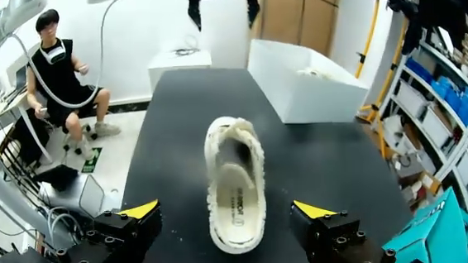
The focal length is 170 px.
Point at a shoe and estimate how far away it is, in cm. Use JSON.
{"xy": [232, 147], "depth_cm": 27.5}
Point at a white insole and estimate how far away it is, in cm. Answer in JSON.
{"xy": [238, 215], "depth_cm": 23.6}
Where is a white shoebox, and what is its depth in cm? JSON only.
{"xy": [330, 95], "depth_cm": 39.4}
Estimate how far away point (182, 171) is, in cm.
31.5
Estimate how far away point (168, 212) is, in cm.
25.6
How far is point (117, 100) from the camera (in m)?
1.573
